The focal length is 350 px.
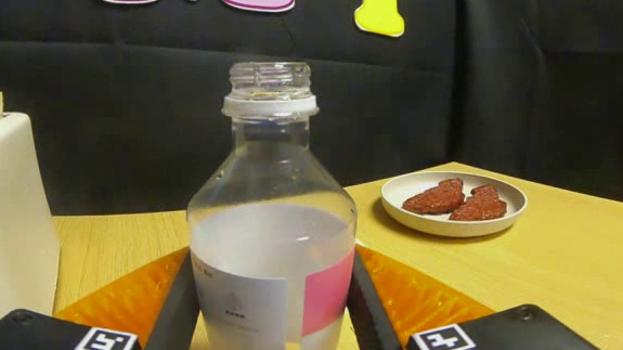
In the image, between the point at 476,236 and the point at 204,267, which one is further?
the point at 476,236

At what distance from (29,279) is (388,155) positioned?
0.774 m

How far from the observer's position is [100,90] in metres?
0.420

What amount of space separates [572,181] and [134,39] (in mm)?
1105

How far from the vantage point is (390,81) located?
2.562 feet

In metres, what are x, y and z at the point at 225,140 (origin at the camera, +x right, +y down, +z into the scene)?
(-0.139, -0.062, 0.563)

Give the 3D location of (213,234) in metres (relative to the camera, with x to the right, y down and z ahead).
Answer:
(-0.031, 0.023, 0.110)

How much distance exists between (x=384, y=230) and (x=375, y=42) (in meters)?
0.505

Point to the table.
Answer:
[606,264]

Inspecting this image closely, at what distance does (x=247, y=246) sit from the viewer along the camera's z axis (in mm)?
107

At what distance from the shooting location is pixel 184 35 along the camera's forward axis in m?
0.469

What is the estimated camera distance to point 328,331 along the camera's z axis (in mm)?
130

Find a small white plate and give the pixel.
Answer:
[454,210]

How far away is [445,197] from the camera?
1.521ft

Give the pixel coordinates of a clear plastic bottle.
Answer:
[270, 210]

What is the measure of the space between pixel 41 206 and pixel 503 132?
107.3 centimetres

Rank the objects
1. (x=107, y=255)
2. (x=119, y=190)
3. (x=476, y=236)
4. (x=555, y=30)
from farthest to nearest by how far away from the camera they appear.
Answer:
1. (x=555, y=30)
2. (x=119, y=190)
3. (x=476, y=236)
4. (x=107, y=255)

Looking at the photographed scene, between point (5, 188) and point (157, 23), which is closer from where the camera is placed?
point (5, 188)

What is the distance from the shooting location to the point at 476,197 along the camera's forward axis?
457 mm

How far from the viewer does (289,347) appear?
0.122 m
